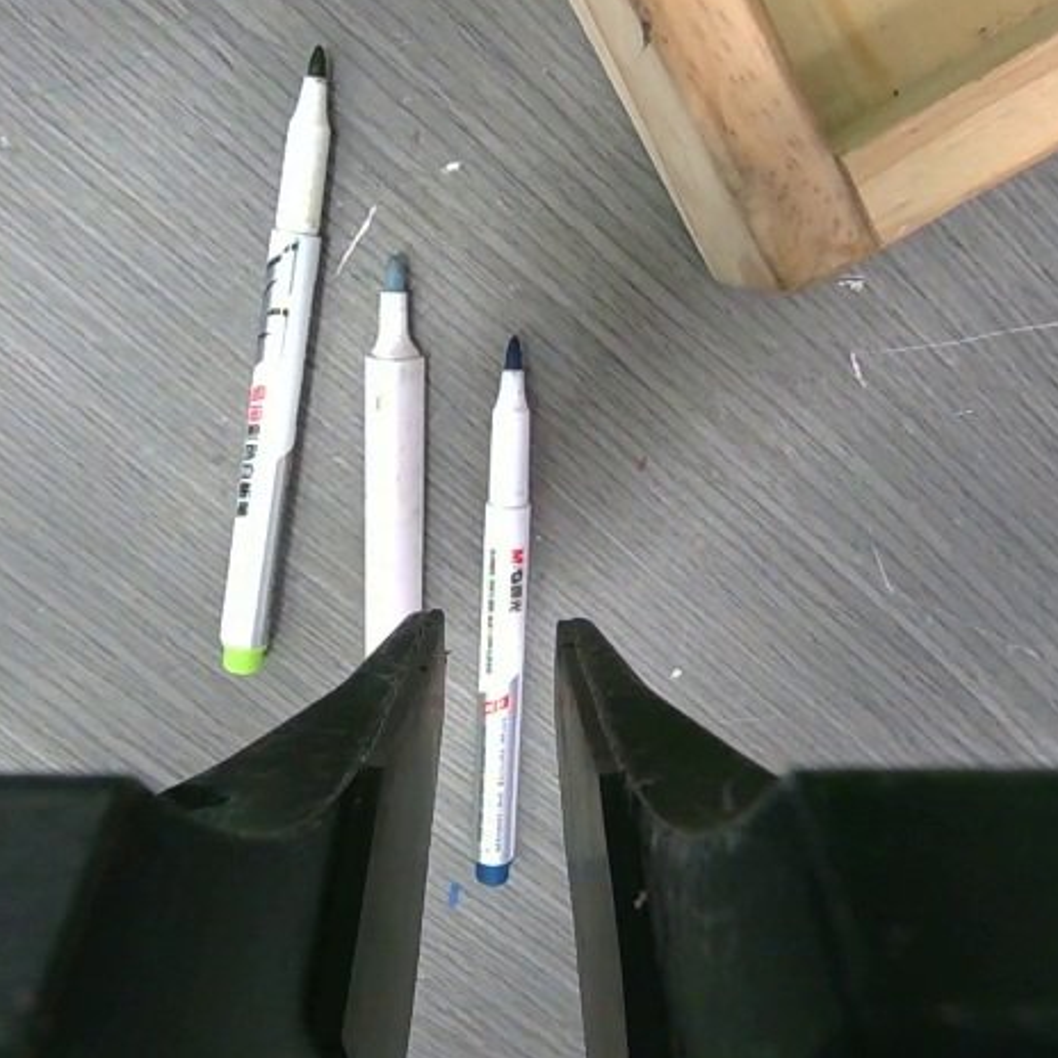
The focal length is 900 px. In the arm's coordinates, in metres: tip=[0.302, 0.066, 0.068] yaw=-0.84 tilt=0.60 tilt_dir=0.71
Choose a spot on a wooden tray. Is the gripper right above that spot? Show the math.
Wooden tray: pixel (742, 108)
Going straight down, the gripper lands at: (497, 549)
Offset right in the picture ≈ 0.036 m
Offset up in the picture ≈ 0.081 m
Picture right, in the arm's axes = (cos(yaw), sin(yaw)) = (cos(-0.84), sin(-0.84)) = (0.667, -0.745)
Picture up, in the arm's axes = (-sin(yaw), cos(yaw)) = (0.745, 0.667)
Move = offset right × picture right + offset up × picture up = 0.036 × (0.667, -0.745) + 0.081 × (0.745, 0.667) = (0.084, 0.027) m
Goal = tip + move = (0.302, 0.066) + (0.084, 0.027) = (0.386, 0.093) m
Distance to move = √(0.084² + 0.027²) = 0.088 m
Lined up (within 0.02 m)? 0.088 ≥ 0.02, so no
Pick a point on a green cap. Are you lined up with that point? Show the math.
Green cap: pixel (240, 660)
Going straight down, the gripper lands at: (497, 549)
Offset right in the picture ≈ -0.060 m
Offset up in the picture ≈ -0.027 m
Picture right, in the arm's axes = (cos(yaw), sin(yaw)) = (cos(-0.84), sin(-0.84)) = (0.667, -0.745)
Picture up, in the arm's axes = (-sin(yaw), cos(yaw)) = (0.745, 0.667)
Move = offset right × picture right + offset up × picture up = -0.060 × (0.667, -0.745) + (-0.027) × (0.745, 0.667) = (-0.060, 0.027) m
Goal = tip + move = (0.302, 0.066) + (-0.060, 0.027) = (0.242, 0.093) m
Distance to move = √((-0.060)² + 0.027²) = 0.066 m
Lined up (within 0.02 m)? 0.066 ≥ 0.02, so no
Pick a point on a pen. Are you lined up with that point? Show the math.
Pen: pixel (272, 425)
Going straight down, the gripper lands at: (497, 549)
Offset right in the picture ≈ -0.048 m
Offset up in the picture ≈ 0.028 m
Picture right, in the arm's axes = (cos(yaw), sin(yaw)) = (cos(-0.84), sin(-0.84)) = (0.667, -0.745)
Picture up, in the arm's axes = (-sin(yaw), cos(yaw)) = (0.745, 0.667)
Move = offset right × picture right + offset up × picture up = -0.048 × (0.667, -0.745) + 0.028 × (0.745, 0.667) = (-0.011, 0.054) m
Goal = tip + move = (0.302, 0.066) + (-0.011, 0.054) = (0.291, 0.120) m
Distance to move = √((-0.011)² + 0.054²) = 0.055 m
Lined up (within 0.02 m)? 0.055 ≥ 0.02, so no
